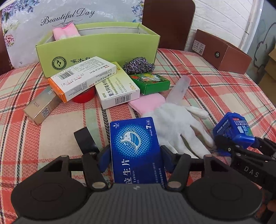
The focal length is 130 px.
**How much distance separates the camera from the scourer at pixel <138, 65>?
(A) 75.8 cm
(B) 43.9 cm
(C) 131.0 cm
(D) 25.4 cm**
D

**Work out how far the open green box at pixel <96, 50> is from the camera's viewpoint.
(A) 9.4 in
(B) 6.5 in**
A

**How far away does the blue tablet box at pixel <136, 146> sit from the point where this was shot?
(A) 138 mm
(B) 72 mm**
A

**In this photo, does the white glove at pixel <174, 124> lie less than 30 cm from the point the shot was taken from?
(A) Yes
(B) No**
A

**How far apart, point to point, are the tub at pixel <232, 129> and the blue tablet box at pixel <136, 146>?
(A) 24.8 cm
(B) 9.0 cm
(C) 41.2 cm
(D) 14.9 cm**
D

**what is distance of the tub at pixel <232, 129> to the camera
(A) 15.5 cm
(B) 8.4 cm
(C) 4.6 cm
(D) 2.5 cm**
A

